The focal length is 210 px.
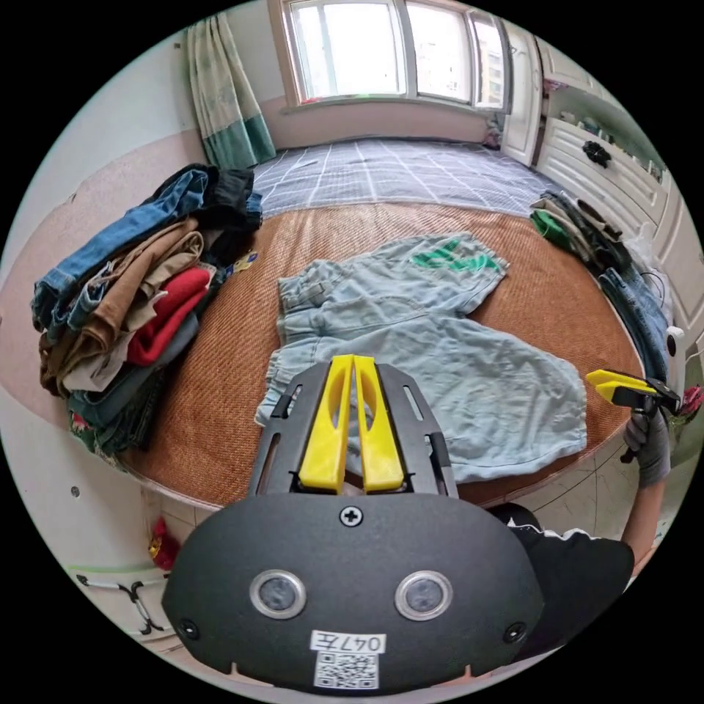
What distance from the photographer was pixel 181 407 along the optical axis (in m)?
0.728

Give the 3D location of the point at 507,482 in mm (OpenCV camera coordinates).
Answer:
(528, 423, 528)

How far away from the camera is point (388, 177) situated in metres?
1.602

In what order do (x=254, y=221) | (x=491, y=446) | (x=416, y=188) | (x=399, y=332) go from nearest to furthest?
(x=491, y=446) < (x=399, y=332) < (x=254, y=221) < (x=416, y=188)

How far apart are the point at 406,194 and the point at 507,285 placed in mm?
1182

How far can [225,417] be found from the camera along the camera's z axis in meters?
0.700

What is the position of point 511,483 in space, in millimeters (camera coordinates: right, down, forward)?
(545, 432, 524)

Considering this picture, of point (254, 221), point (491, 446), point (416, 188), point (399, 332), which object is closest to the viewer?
point (491, 446)

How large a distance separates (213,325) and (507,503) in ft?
4.832

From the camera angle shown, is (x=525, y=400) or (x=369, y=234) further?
(x=369, y=234)

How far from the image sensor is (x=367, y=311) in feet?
2.737

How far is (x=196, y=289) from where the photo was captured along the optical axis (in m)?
0.793

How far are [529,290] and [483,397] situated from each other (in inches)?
30.39

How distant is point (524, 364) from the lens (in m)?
0.670

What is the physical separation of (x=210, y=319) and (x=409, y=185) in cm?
197.8

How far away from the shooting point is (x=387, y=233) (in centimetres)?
111.3

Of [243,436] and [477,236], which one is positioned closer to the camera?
[243,436]

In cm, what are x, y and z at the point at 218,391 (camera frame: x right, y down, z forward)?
(-57.4, 13.2, 74.5)

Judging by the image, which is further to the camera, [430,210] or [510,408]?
[430,210]

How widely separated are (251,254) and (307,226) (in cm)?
41.5

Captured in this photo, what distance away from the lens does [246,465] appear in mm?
620

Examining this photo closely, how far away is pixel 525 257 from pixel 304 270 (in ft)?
4.677

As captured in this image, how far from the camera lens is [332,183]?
1581mm
